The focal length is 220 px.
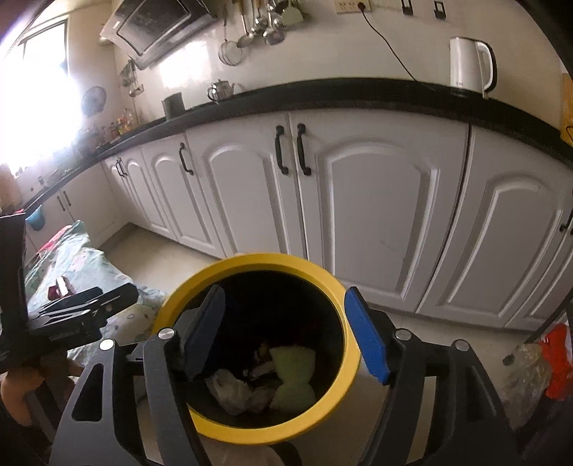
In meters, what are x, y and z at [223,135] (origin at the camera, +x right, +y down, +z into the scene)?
(-0.177, -0.287, 0.569)

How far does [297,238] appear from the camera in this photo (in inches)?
26.74

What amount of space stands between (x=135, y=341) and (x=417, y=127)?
57.5cm

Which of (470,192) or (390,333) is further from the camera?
(470,192)

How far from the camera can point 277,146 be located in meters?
0.492

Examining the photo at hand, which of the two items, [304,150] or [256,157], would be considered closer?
[304,150]

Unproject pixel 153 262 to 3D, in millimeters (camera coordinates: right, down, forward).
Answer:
(-840, 172, 1218)

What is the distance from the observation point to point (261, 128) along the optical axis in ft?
1.645

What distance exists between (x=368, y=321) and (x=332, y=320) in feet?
0.678

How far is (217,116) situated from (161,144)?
14.62 inches

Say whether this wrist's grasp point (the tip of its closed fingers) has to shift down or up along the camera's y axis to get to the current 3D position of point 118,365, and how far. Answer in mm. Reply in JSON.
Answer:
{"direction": "down", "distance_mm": 18}

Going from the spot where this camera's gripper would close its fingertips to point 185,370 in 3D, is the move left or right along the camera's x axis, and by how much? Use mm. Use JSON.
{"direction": "left", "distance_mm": 39}

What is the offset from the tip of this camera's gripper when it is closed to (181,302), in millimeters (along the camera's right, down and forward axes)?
(-157, 64, 165)

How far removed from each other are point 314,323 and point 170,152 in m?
0.781

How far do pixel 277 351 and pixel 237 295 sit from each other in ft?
0.475

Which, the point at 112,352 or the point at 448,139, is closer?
the point at 112,352

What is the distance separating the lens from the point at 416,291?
1.846 feet

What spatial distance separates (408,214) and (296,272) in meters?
0.315

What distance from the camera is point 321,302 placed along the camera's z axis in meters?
0.300

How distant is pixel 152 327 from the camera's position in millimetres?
241

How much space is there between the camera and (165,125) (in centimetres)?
63.7

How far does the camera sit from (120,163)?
1.026 meters

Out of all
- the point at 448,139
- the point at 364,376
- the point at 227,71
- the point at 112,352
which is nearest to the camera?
the point at 112,352

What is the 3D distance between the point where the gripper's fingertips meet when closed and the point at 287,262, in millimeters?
199

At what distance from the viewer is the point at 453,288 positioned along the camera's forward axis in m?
0.484

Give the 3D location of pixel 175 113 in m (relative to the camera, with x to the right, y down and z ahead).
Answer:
(-0.632, -0.703, 1.019)

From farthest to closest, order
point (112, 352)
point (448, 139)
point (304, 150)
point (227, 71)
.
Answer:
point (227, 71) > point (304, 150) > point (448, 139) > point (112, 352)
